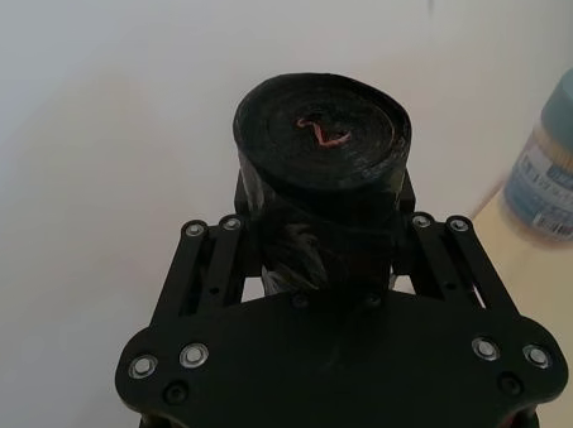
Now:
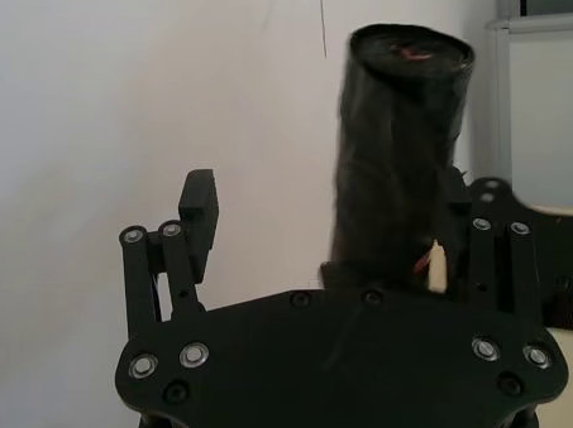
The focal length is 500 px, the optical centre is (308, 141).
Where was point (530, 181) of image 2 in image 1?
out of view
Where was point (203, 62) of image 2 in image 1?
[314, 21]
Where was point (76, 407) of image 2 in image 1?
hidden
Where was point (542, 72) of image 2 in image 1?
out of view
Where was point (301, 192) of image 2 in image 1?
hidden
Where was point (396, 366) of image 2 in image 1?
on the gripper
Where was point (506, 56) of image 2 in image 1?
out of view
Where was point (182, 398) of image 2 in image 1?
on the gripper
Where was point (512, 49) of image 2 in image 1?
out of view
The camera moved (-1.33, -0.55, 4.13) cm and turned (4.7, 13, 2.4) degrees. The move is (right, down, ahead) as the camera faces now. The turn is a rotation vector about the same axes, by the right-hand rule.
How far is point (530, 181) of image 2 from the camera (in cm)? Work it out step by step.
Match in image 1: out of view, so can't triangulate
Estimated depth ≈ 108.9 cm
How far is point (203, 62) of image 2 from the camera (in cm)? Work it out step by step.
Match in image 1: (314, 21)
Lens distortion: small
With the camera's turn undone = (314, 21) rotated by (-4.7, -13, -2.4) degrees = (195, 64)
Parallax in x = 195 − 203 = -8 px, too small to triangulate
Estimated depth ≈ 31.3 cm
